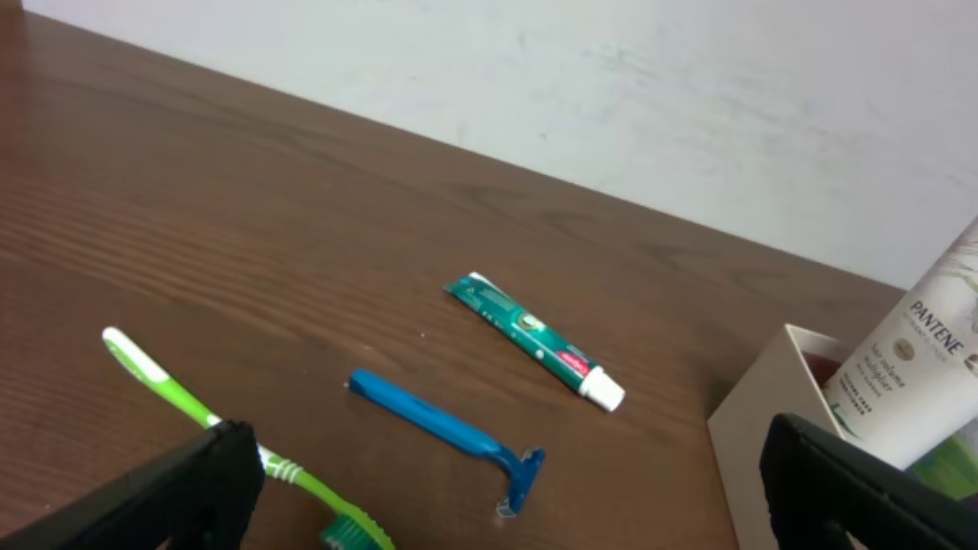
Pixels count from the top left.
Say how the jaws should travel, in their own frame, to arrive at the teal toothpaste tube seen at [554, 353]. Right: 3.6 cm, down: 13.4 cm, forward: 20.9 cm
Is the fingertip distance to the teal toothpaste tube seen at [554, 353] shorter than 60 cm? Yes
